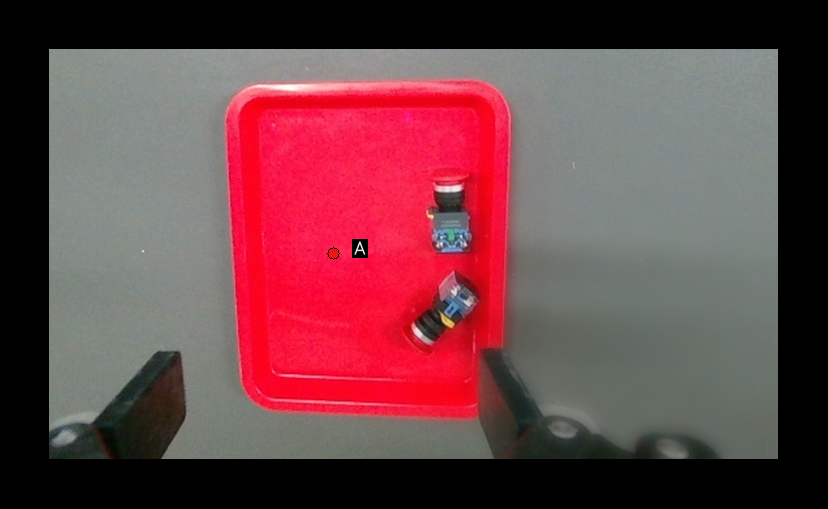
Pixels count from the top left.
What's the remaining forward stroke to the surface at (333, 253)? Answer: 353 millimetres
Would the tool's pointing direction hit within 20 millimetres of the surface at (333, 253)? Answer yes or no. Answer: no
